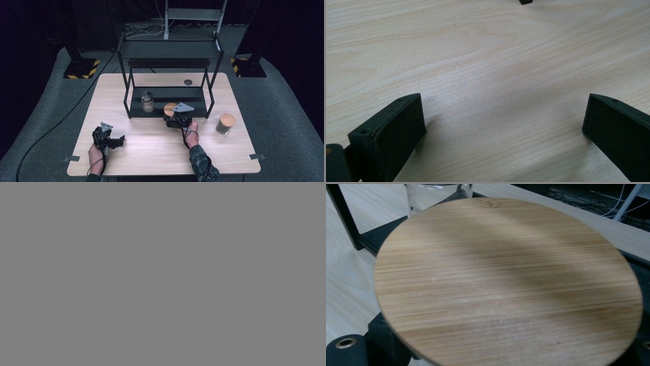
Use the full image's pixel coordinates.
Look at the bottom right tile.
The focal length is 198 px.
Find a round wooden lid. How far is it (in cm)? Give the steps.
Location: (507, 289)
Edge pixels: (375, 265), (641, 318)
Span in pixels = sqrt((641 - 375)**2 + (318 - 265)**2) = 271 px
Actual span ~ 8.9 cm
Distance from the camera = focal length * actual span / span in pixels = 198 * 8.9 / 271 = 6.5 cm
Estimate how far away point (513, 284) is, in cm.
6.8
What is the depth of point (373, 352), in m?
0.079
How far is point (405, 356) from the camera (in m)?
0.086
